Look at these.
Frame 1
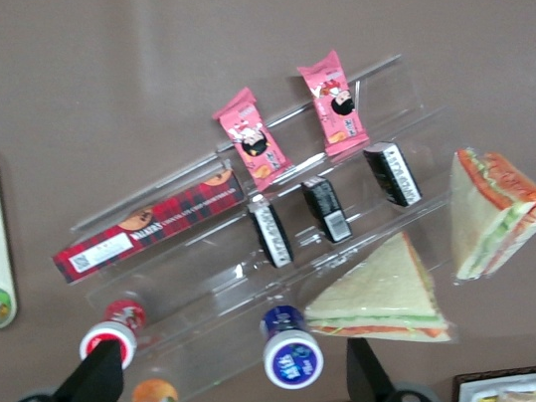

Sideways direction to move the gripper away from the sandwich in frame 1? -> left
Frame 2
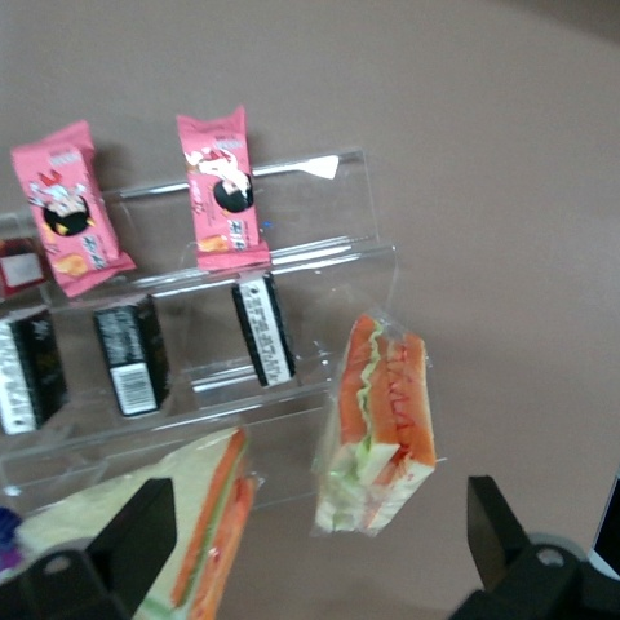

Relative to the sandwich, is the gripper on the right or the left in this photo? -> right
